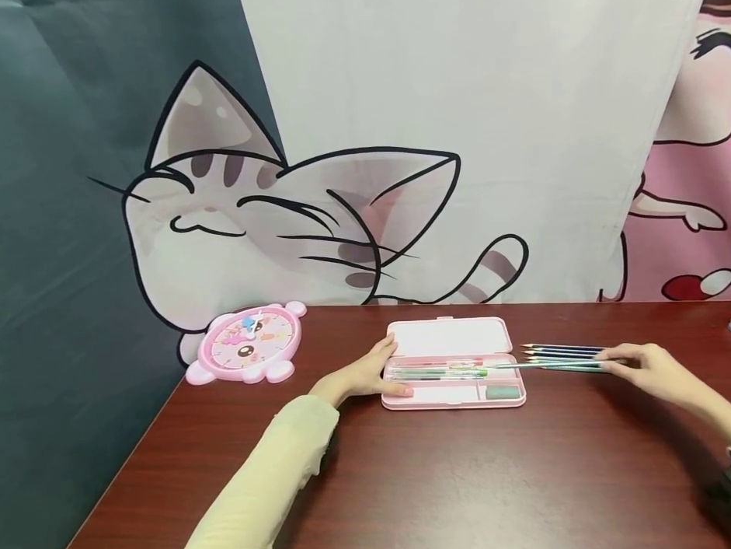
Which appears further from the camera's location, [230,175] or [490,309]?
[490,309]

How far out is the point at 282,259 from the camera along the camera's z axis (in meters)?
0.668

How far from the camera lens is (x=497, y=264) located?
0.600 metres

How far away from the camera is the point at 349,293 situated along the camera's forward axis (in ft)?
2.255

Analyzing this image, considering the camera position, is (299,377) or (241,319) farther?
(241,319)

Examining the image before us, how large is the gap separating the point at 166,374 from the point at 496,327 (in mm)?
527

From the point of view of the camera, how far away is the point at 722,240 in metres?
0.514

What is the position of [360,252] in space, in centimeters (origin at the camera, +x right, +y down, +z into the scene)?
(-0.8, -4.2, 63.2)

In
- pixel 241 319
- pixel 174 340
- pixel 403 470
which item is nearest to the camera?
pixel 403 470

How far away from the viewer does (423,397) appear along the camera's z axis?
502 millimetres

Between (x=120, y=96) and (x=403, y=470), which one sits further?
(x=120, y=96)

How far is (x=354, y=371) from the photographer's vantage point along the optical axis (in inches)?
19.24

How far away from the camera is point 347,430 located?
495mm

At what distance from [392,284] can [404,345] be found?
13.2cm

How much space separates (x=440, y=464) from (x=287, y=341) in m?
0.331

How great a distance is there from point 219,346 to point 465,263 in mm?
447

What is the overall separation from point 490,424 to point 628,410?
0.623 feet

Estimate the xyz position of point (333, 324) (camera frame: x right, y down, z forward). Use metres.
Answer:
(-0.059, 0.102, 0.687)

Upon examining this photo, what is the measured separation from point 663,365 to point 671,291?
284 millimetres

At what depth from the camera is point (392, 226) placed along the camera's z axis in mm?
587

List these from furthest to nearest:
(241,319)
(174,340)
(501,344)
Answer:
(241,319), (174,340), (501,344)

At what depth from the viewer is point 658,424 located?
1.396 ft

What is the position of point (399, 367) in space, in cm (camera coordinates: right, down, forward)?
(5.3, 16.0, 55.7)
